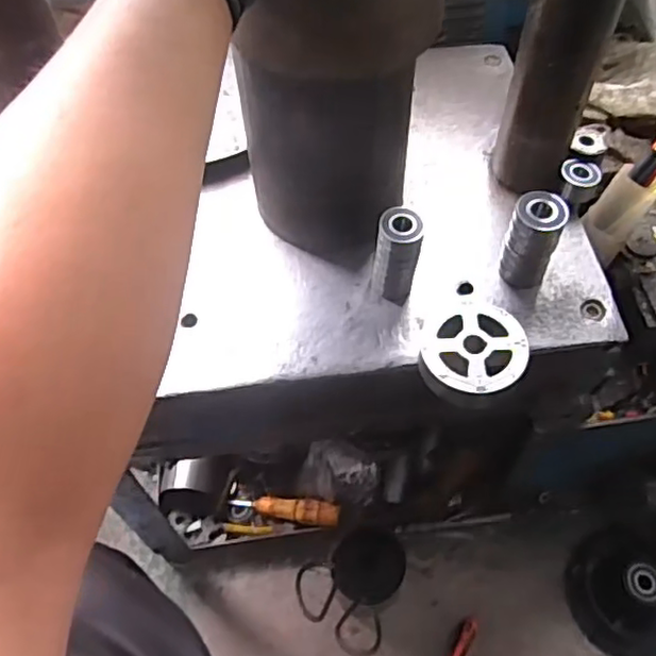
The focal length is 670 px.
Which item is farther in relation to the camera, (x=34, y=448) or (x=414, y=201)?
(x=414, y=201)

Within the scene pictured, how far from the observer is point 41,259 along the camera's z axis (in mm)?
203

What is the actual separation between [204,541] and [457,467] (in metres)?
0.33

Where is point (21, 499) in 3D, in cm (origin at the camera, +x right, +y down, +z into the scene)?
(-8.3, 4.6, 19.2)

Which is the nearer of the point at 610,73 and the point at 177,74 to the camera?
the point at 177,74

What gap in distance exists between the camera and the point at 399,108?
0.48 metres

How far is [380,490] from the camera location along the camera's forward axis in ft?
2.91

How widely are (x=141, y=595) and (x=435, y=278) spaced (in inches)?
12.60

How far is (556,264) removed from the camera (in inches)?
22.08

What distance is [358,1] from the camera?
366mm

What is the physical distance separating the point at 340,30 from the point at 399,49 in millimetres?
50

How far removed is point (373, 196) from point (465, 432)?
1.462ft

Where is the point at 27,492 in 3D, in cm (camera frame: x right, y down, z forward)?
(-8.3, 4.5, 19.4)

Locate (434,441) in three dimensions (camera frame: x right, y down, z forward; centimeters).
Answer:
(13.8, 14.4, 87.0)

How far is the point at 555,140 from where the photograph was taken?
1.839 ft

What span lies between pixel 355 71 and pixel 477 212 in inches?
9.01

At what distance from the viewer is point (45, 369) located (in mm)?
195

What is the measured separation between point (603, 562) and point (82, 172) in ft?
2.73

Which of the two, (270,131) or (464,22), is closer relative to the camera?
(270,131)

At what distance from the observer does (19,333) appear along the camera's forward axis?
192 mm

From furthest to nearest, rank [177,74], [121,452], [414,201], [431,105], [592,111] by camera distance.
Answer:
[592,111] → [431,105] → [414,201] → [177,74] → [121,452]

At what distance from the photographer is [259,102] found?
1.513ft

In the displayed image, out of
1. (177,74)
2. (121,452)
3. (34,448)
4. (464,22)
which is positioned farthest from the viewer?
(464,22)
